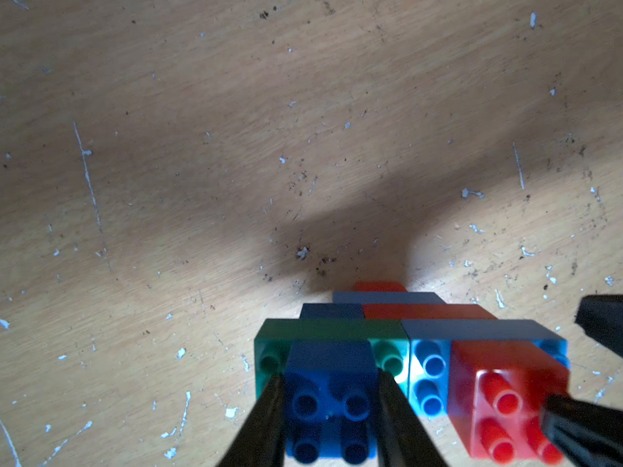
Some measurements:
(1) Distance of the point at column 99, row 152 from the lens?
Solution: 15.9 centimetres
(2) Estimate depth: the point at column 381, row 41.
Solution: 15.7 centimetres
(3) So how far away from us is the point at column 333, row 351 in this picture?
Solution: 9.0 centimetres
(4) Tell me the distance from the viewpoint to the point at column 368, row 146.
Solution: 16.5 centimetres
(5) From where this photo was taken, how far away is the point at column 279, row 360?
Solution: 9.6 centimetres
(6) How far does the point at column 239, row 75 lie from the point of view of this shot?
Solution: 15.7 centimetres
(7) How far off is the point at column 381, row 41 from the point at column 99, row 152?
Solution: 17.6 centimetres
